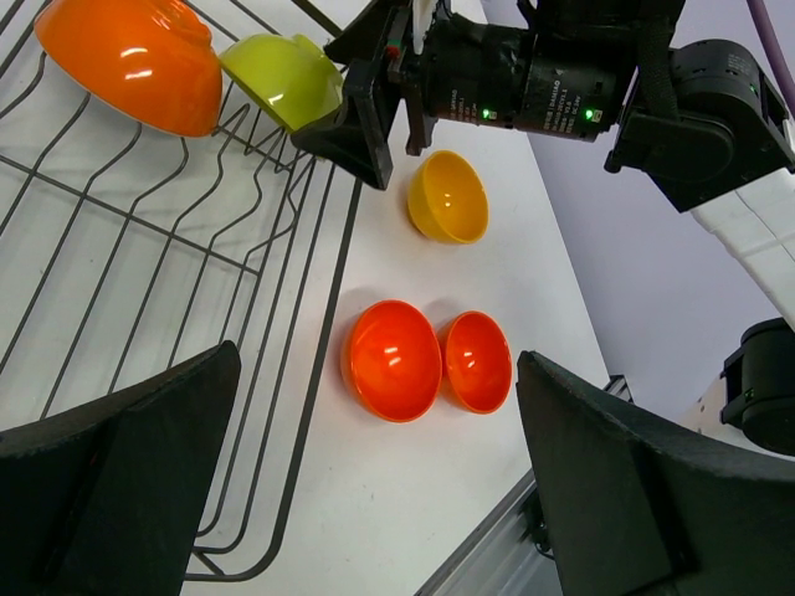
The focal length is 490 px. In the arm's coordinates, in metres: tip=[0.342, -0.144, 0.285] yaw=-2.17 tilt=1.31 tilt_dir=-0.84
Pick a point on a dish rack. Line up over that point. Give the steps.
Dish rack: at (153, 247)
Where the gripper would land: (136, 419)
Error right in the image ≈ -0.011 m (measured parallel to the ground, though from here the point appears right of the landing spot)
Error up in the image ≈ 0.128 m
Image right, in the arm's axes = (cos(yaw), sin(yaw)) = (cos(-2.17), sin(-2.17)) = (-0.564, -0.826)
Image up, in the arm's axes = (-sin(yaw), cos(yaw)) = (0.826, -0.564)
Move = error right · image right + error up · image up = -0.011 · (-0.564, -0.826) + 0.128 · (0.826, -0.564) = (0.112, -0.063) m
Target = tip + move = (0.342, -0.144) + (0.112, -0.063) = (0.454, -0.207) m
Length of the move = √(0.112² + (-0.063)²) = 0.129 m
Already lined up (within 0.02 m)? 0.129 ≥ 0.02, so no
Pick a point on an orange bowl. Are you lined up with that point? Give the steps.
Orange bowl: at (142, 55)
Where the gripper would land: (136, 419)
Error right in the image ≈ -0.061 m
Error up in the image ≈ 0.202 m
Image right, in the arm's axes = (cos(yaw), sin(yaw)) = (cos(-2.17), sin(-2.17)) = (-0.564, -0.826)
Image up, in the arm's axes = (-sin(yaw), cos(yaw)) = (0.826, -0.564)
Move = error right · image right + error up · image up = -0.061 · (-0.564, -0.826) + 0.202 · (0.826, -0.564) = (0.201, -0.064) m
Target = tip + move = (0.342, -0.144) + (0.201, -0.064) = (0.543, -0.208) m
Length of the move = √(0.201² + (-0.064)²) = 0.211 m
Lined up (within 0.02 m)? 0.211 ≥ 0.02, so no
